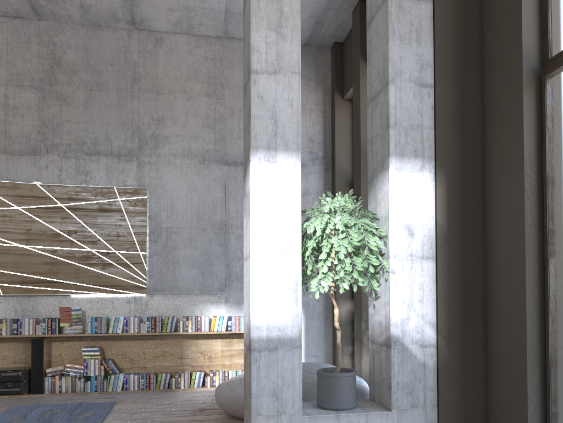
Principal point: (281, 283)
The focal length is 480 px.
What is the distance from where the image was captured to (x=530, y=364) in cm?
358

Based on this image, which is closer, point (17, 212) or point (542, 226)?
point (542, 226)

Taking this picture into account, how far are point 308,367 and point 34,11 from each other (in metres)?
5.98

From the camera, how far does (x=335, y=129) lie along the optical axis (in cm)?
725

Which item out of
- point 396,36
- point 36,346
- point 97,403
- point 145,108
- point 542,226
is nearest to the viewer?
point 542,226

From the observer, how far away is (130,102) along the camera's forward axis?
6887 mm

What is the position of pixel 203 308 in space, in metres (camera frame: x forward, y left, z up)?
(7.01, 1.13, -0.35)

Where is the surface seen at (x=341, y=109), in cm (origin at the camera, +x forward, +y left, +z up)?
(728, -91, 263)

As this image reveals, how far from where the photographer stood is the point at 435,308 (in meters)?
4.00

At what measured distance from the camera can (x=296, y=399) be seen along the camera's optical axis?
3.77m

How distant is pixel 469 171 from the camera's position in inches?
161

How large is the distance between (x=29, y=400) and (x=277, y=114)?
479 centimetres

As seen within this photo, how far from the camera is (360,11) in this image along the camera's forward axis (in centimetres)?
623

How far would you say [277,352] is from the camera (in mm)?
3751

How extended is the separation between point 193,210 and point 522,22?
4.67 metres

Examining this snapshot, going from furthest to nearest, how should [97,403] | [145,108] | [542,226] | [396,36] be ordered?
[145,108] → [97,403] → [396,36] → [542,226]

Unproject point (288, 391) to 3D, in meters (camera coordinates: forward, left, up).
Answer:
(3.76, -0.06, -0.84)

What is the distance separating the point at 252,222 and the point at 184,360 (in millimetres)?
3747

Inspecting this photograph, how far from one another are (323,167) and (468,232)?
12.2 feet

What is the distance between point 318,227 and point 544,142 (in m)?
1.79

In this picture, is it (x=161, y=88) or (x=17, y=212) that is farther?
(x=161, y=88)

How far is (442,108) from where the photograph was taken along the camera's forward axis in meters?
4.05

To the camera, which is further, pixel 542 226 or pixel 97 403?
pixel 97 403
